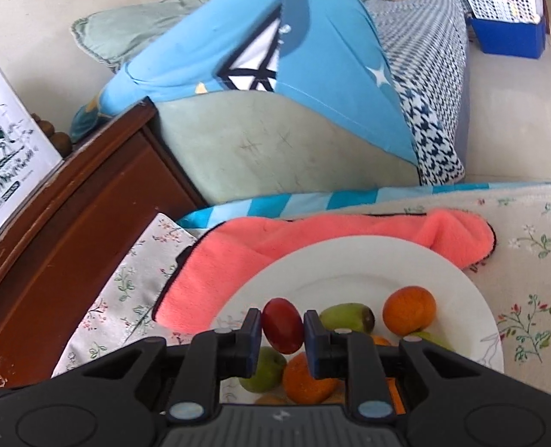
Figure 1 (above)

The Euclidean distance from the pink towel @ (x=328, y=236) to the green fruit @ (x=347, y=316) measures 88 mm.
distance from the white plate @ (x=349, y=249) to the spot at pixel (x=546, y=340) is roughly 155 mm
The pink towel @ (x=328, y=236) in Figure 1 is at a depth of 251 mm.
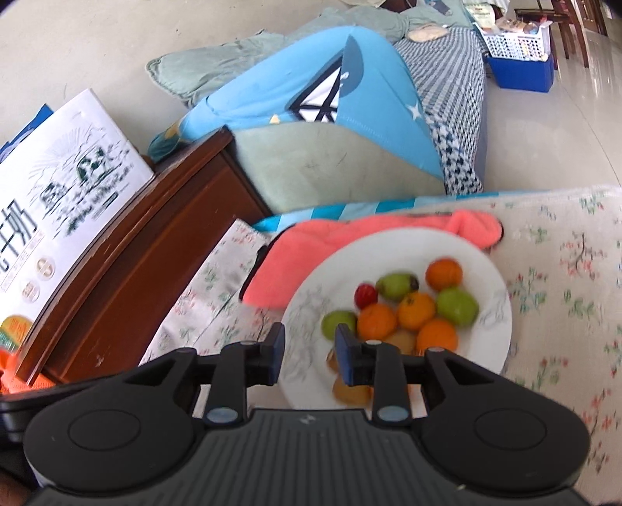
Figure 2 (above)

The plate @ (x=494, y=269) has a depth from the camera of 200 mm.
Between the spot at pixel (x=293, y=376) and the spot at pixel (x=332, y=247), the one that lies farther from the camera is the spot at pixel (x=332, y=247).
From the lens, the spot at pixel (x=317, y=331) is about 263 mm away.
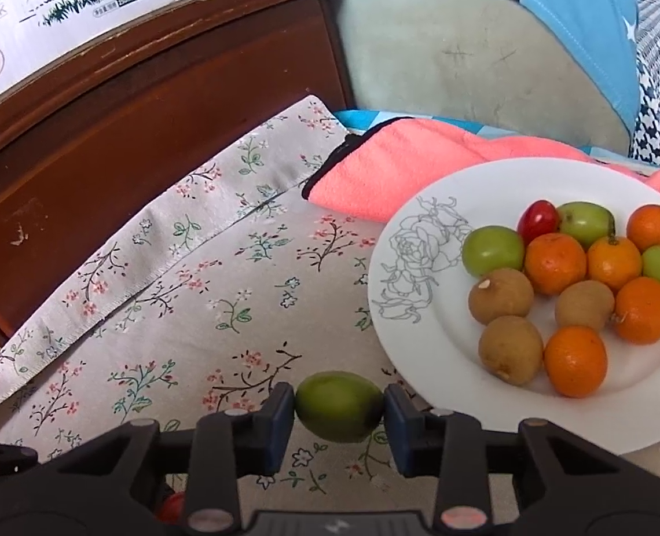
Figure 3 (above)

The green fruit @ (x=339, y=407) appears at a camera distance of 126 mm.
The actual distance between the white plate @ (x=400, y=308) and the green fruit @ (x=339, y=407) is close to 91 mm.
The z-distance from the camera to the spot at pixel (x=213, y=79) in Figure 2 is 613 mm.
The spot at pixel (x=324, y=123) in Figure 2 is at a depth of 343 mm.
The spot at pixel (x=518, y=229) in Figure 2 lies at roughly 235 mm from the camera.
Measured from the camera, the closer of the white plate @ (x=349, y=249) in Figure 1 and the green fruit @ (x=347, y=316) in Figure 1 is the green fruit.
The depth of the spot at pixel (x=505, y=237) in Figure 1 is 195 mm.
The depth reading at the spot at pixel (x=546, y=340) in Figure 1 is 129 mm.
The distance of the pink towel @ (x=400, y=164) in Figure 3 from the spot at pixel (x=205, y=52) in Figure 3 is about 200 mm.
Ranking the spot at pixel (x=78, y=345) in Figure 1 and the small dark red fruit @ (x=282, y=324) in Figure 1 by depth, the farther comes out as the spot at pixel (x=78, y=345) in Figure 1.
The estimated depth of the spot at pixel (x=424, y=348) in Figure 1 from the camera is 77 mm.
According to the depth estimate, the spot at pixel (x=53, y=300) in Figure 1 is 301 mm from the camera.
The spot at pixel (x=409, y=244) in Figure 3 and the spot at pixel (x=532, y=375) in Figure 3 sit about 104 mm from each other.
